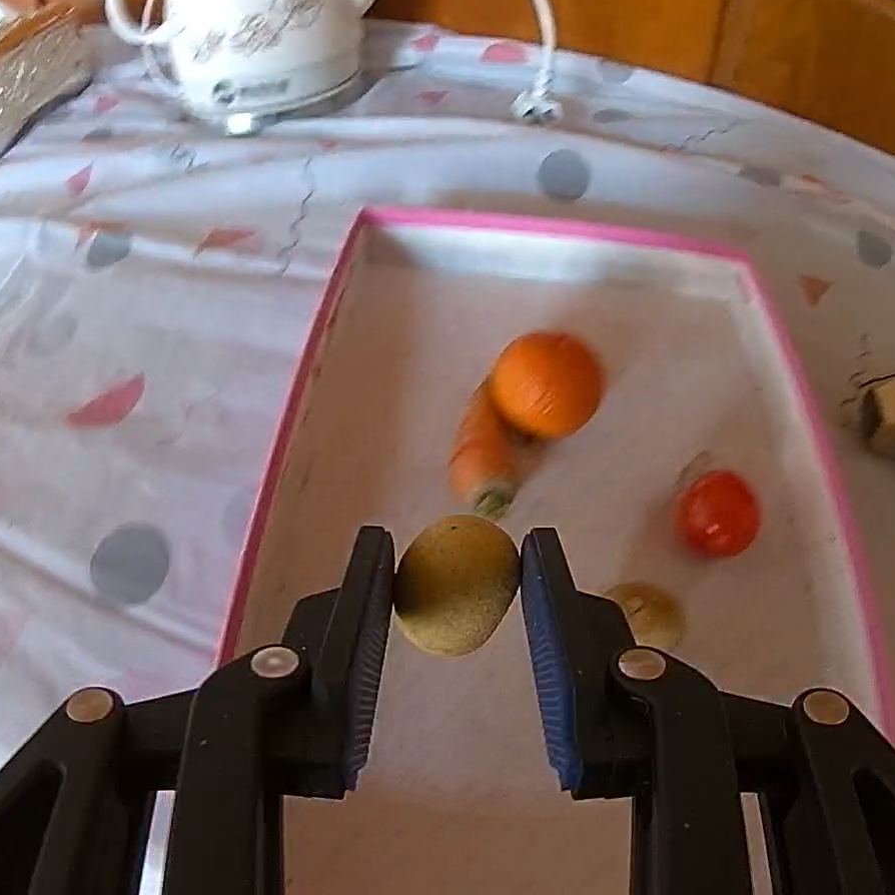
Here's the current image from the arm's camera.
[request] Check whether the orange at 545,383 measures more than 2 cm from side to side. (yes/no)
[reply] yes
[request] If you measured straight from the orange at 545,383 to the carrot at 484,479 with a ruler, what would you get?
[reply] 4 cm
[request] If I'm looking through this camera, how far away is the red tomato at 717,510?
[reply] 18 cm
